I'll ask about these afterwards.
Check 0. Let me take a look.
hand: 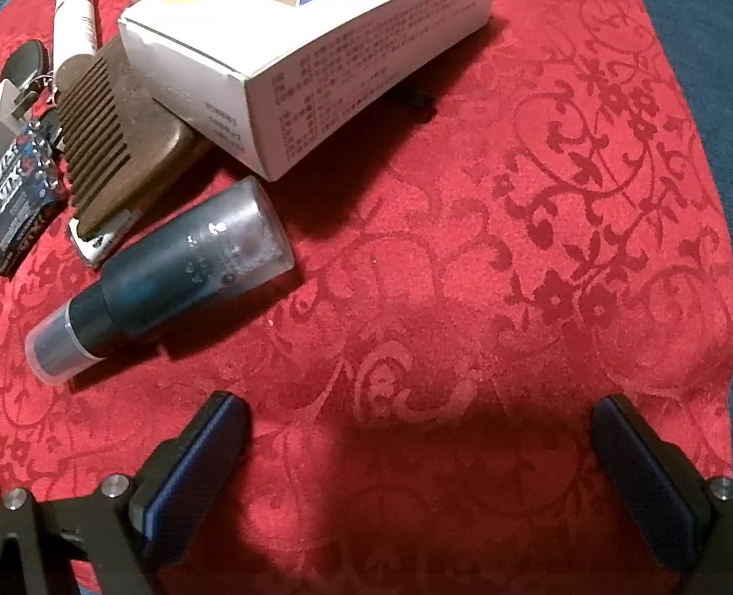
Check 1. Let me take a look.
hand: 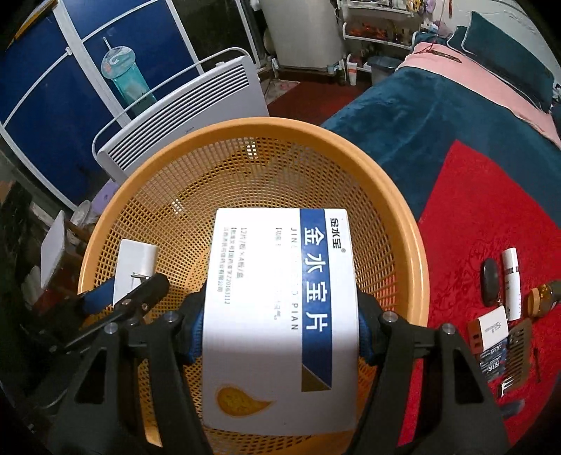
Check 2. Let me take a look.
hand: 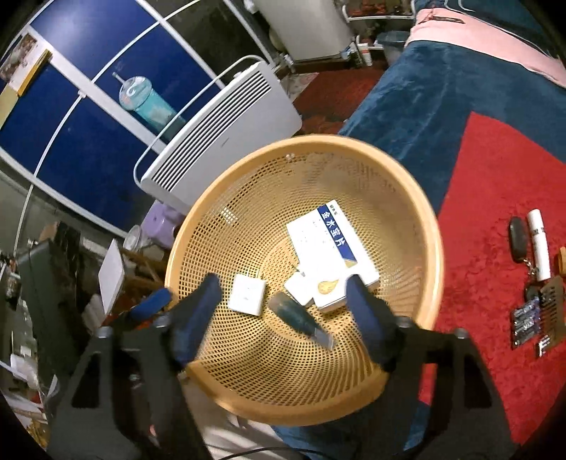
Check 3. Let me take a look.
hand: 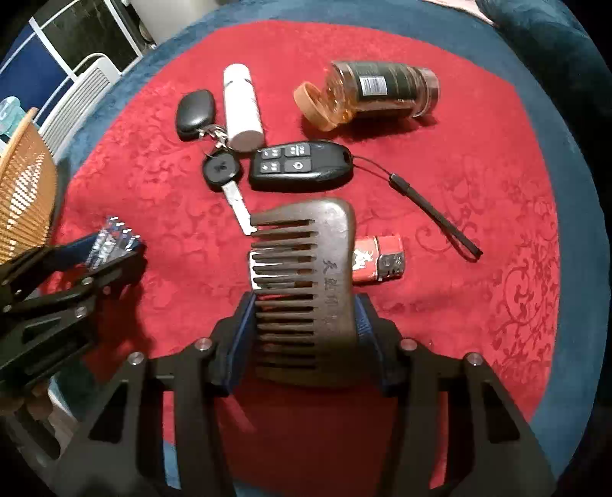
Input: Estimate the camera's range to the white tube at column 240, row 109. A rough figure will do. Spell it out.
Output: fourteen centimetres
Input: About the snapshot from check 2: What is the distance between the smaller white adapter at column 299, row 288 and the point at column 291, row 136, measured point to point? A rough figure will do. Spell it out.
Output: ninety-eight centimetres
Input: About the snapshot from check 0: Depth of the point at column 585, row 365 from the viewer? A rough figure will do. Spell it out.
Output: ten centimetres
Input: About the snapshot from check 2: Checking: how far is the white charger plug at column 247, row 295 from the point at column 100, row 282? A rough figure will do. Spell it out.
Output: one hundred two centimetres
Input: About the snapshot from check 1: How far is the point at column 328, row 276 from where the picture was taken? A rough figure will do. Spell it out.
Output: nine centimetres
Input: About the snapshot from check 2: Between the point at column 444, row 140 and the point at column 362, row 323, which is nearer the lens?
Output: the point at column 362, row 323
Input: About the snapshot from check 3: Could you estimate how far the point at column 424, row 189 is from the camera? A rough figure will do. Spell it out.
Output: thirteen centimetres
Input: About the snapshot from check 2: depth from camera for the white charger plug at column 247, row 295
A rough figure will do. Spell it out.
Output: twenty-six centimetres
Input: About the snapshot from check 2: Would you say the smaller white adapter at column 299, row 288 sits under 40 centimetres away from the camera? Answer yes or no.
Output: yes
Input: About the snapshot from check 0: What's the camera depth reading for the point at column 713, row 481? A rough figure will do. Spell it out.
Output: six centimetres
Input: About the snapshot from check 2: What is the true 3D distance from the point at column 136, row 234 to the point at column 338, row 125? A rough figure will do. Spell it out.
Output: one hundred thirty-seven centimetres
